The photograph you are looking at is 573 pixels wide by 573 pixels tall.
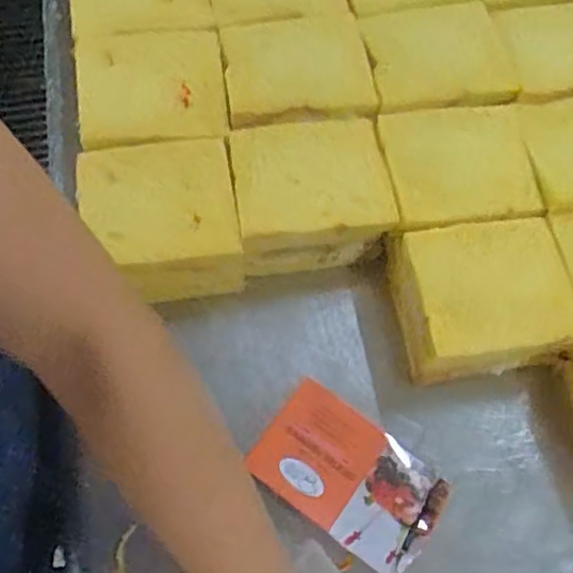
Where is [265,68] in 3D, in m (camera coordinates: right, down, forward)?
(-0.015, -0.153, 0.452)

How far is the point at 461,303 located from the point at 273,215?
0.422ft

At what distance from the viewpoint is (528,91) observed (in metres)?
0.46

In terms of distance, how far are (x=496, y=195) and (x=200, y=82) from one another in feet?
0.70

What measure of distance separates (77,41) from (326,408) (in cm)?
30.8

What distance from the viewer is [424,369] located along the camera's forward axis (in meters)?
0.41

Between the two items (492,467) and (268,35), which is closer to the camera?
(492,467)

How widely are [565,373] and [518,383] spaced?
3.3cm

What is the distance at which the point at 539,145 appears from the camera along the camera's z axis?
439 millimetres

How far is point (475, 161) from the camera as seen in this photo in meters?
0.43

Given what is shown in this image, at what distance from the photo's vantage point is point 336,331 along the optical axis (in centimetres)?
44.5

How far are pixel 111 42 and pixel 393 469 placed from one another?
343 millimetres

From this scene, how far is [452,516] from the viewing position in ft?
1.32

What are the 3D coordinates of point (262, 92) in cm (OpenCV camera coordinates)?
(-1.6, -13.4, 44.4)

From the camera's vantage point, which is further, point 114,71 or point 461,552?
point 114,71

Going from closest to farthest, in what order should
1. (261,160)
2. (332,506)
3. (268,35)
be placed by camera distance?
(332,506)
(261,160)
(268,35)

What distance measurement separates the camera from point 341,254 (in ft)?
1.46

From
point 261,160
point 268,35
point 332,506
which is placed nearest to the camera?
point 332,506

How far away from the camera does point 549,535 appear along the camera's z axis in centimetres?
40.5

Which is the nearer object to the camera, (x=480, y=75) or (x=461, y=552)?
(x=461, y=552)

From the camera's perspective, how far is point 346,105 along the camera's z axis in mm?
444

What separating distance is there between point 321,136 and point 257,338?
14.3 cm

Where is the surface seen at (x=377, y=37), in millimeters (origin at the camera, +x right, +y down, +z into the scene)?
(67, -182, 470)
